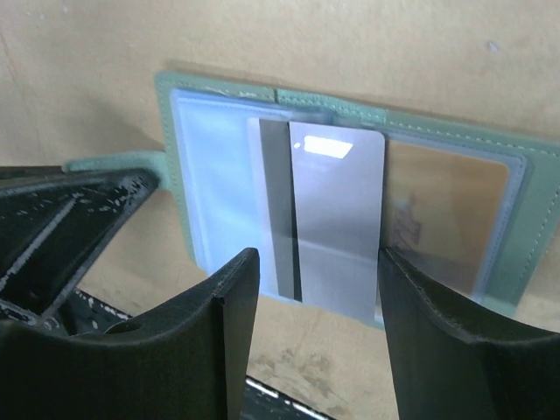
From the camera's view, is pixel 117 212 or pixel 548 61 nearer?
pixel 548 61

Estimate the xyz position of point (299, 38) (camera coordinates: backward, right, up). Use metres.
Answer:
(-0.132, 0.007, 0.059)

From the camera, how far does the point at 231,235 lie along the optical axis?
0.184 m

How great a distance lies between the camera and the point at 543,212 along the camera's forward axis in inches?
4.48

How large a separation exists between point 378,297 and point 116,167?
5.50 inches

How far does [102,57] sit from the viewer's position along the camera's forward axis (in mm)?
188

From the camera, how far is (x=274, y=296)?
0.190 m

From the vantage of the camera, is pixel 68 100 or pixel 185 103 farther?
pixel 68 100

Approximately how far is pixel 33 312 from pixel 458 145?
185 millimetres

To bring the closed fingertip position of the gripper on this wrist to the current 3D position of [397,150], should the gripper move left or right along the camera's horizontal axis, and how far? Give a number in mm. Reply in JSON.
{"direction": "right", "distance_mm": 27}

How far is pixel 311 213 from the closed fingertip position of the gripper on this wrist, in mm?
18

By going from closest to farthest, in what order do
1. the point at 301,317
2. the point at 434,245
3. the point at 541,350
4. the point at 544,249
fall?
1. the point at 541,350
2. the point at 544,249
3. the point at 434,245
4. the point at 301,317

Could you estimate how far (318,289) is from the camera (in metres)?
0.176

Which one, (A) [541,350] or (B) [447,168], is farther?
(B) [447,168]

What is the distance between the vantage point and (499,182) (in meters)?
0.117

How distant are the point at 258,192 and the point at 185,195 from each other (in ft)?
0.156

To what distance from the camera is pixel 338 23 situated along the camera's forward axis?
122mm

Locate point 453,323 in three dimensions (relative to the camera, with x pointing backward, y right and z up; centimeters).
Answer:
(-7.2, 3.5, -2.3)

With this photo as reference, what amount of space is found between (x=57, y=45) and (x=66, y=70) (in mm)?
12

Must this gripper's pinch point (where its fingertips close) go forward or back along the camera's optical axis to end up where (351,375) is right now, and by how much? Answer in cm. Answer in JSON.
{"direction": "forward", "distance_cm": 5.8}

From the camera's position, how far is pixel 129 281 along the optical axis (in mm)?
287

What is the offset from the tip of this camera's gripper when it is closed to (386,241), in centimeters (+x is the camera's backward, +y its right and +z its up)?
(-0.3, 2.8, 0.5)

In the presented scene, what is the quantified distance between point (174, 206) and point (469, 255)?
151 mm

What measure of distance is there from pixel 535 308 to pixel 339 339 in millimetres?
98

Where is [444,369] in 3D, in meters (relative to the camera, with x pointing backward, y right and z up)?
(-0.065, 0.030, -0.029)

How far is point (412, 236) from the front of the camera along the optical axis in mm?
144

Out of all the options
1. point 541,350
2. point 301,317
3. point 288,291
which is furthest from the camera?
point 301,317
